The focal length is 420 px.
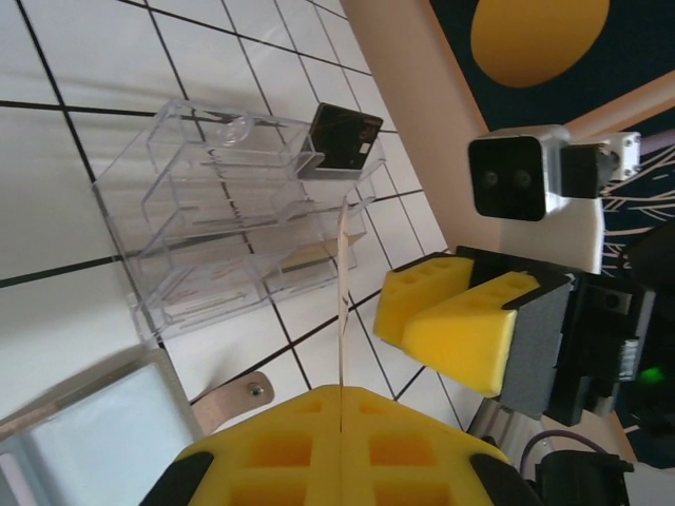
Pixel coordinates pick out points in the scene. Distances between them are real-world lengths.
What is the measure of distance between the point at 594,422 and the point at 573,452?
1.099 feet

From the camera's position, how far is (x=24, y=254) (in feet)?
0.698

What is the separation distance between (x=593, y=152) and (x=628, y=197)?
1.624 feet

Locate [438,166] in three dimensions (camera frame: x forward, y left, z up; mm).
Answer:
(698, -172, 150)

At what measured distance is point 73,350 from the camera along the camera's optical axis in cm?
21.4

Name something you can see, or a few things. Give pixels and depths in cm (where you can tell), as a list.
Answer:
- tan-gold credit card (343,317)
- dark credit card (343,138): 31.7 cm
- clear plastic tray (212,211)

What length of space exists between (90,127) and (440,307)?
24.5 centimetres

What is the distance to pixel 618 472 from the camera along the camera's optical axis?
1.154 feet

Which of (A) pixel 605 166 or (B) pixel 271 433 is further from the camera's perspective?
(A) pixel 605 166

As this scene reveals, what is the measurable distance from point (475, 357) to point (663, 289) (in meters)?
0.140

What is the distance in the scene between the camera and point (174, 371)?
0.248 meters

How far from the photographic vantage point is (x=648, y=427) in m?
0.238

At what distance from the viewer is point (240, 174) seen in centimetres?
35.2

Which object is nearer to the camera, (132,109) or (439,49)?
(132,109)

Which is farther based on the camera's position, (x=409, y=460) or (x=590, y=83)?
(x=590, y=83)

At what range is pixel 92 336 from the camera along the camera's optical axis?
0.223 m

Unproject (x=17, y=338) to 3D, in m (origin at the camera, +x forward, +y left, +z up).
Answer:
(0.198, 0.153, -0.040)

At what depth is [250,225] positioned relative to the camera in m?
0.339
